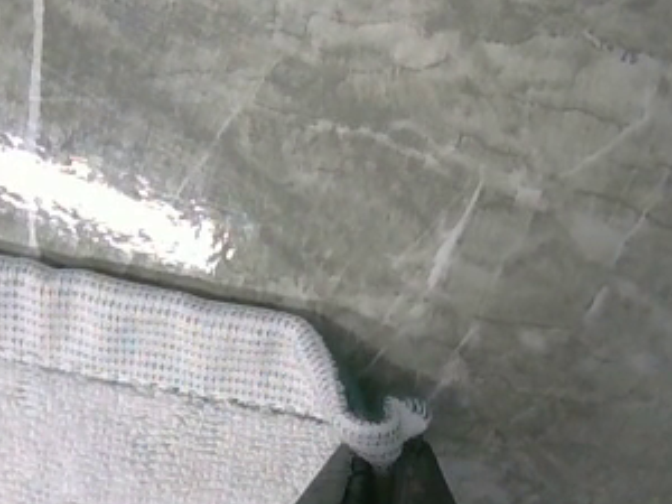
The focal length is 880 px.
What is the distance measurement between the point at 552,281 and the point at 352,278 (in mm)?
30

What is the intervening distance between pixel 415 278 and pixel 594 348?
3.0 centimetres

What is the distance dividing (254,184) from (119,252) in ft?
0.08

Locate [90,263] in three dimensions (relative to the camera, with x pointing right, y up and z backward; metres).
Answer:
(-0.038, -0.002, -0.141)

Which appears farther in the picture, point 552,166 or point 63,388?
point 63,388

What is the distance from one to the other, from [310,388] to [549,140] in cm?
5.4

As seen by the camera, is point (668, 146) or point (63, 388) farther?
point (63, 388)

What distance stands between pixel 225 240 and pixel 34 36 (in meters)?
0.04

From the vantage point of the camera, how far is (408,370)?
0.14 metres

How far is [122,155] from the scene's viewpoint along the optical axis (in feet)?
0.44

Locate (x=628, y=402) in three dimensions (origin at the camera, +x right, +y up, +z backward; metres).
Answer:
(0.046, -0.024, -0.135)

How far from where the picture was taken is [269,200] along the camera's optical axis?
0.13 m

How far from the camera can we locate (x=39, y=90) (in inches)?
5.23

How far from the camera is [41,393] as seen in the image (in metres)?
0.15

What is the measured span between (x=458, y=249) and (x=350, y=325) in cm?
2.1

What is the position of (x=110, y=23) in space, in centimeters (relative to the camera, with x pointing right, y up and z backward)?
(-3.1, 3.1, -12.8)

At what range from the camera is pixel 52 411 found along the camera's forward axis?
151mm

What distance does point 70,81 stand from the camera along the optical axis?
0.432ft

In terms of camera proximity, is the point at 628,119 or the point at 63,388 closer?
the point at 628,119

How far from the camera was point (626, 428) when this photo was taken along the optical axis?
0.14 metres

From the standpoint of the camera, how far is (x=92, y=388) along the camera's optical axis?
148mm
